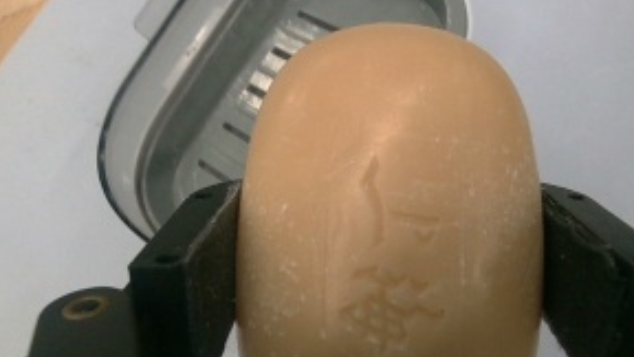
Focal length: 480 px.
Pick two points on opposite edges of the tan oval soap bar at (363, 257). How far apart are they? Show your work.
Actual size ≈ 5.9 cm
Edge pixels: (238, 257), (540, 257)
Size in pixels = 540 - 238 = 302 px
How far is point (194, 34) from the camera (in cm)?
16.6
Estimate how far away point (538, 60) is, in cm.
19.6
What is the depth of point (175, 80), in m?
0.17
